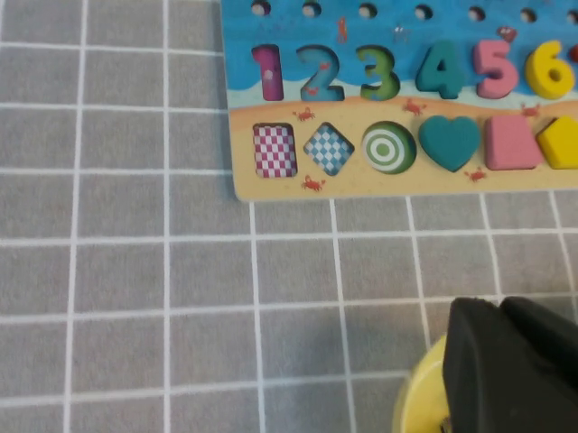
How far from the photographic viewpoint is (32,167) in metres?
0.306

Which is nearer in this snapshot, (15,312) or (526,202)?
(15,312)

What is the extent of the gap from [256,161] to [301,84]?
0.199 ft

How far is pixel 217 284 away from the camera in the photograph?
301mm

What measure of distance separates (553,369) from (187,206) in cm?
25.2

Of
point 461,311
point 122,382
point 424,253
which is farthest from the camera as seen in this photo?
point 424,253

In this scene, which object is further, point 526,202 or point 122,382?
point 526,202

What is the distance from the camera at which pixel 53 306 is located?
0.285m

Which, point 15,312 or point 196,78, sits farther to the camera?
point 196,78

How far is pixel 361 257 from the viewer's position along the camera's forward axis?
320 mm

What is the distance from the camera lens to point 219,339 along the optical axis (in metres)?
0.293

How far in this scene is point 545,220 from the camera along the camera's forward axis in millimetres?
346

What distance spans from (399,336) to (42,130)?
9.16 inches

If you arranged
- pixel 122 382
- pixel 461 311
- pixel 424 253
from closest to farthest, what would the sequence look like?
pixel 461 311
pixel 122 382
pixel 424 253

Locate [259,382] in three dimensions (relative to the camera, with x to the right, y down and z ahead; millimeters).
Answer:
(-16, 84, 289)

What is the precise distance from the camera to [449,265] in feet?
1.073

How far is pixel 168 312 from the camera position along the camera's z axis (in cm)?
29.3

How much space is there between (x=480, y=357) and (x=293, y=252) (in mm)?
228

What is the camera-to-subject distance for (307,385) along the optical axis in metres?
0.293

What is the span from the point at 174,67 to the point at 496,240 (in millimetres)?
224

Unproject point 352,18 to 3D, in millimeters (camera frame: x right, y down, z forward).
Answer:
(42, -136, 370)

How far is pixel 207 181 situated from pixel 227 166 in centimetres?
1.5

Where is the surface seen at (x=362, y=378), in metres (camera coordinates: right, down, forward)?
(0.039, 0.085, 0.299)
